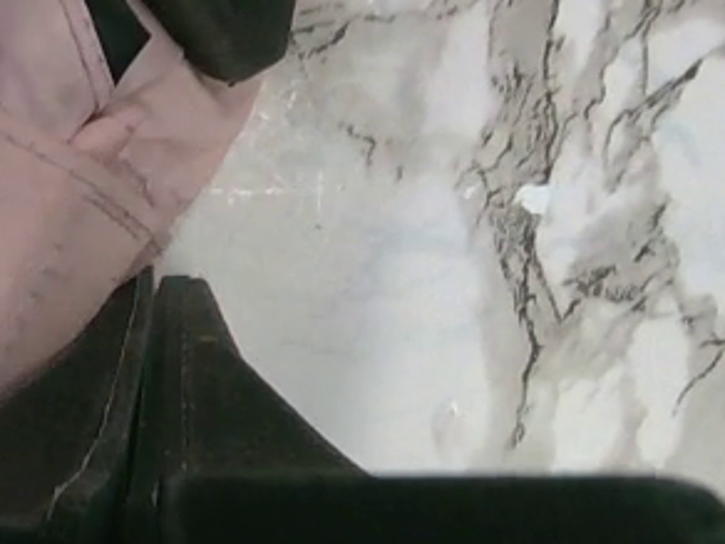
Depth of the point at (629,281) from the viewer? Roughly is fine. approx. 193 mm
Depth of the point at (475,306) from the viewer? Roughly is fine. approx. 178 mm
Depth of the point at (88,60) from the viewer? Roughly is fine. approx. 95 mm
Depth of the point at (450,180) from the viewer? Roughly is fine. approx. 176 mm
